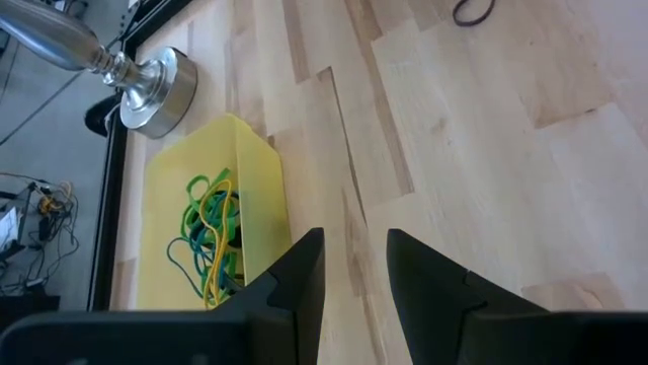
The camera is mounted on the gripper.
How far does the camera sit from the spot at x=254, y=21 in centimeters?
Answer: 41.6 cm
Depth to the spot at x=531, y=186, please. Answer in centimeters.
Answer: 20.7 cm
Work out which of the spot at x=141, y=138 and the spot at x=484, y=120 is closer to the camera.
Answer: the spot at x=484, y=120
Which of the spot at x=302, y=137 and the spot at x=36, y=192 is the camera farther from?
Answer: the spot at x=36, y=192
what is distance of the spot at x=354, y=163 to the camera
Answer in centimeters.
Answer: 28.1 cm
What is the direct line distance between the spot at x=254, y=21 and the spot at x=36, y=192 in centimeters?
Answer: 314.3 cm
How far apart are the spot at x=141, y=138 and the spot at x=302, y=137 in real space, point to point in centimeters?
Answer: 30.2 cm
